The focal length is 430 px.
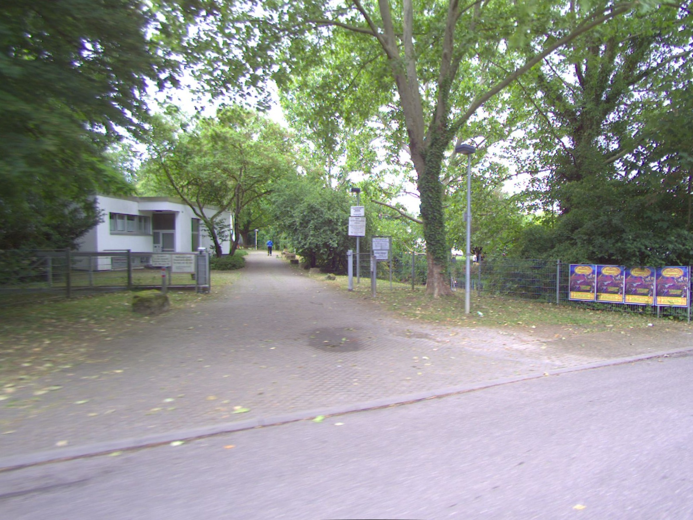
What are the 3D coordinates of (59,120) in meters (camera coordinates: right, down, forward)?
(-3.18, -1.50, 5.00)

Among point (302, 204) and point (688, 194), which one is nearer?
point (688, 194)

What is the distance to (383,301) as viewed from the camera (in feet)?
39.4

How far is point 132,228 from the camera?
89.4ft

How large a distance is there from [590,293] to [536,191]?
880 cm

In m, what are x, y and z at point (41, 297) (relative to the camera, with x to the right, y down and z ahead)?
(-7.94, 0.94, 11.74)

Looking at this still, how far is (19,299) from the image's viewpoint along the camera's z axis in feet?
36.0

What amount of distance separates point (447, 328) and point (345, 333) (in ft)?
7.24

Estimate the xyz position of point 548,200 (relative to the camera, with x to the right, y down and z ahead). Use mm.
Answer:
(9487, -2686, 19467)

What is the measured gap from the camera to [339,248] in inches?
1037

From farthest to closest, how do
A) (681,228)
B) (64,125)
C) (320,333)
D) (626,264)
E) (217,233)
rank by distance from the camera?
(217,233), (626,264), (681,228), (320,333), (64,125)

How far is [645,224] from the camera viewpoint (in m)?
13.2

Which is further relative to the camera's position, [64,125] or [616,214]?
[616,214]

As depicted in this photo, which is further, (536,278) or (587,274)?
(536,278)

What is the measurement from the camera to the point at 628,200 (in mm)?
11308

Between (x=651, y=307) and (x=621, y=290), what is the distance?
2.70ft

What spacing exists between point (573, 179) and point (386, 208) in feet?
57.5

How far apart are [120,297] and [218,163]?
19.8 metres

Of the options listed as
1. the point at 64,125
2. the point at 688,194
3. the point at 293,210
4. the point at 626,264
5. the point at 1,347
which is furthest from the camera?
the point at 293,210

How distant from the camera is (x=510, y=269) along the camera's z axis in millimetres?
14082

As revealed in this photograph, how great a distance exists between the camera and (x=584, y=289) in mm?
11870

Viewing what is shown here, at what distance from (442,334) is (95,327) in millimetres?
6475

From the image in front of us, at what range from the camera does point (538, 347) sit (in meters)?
7.23
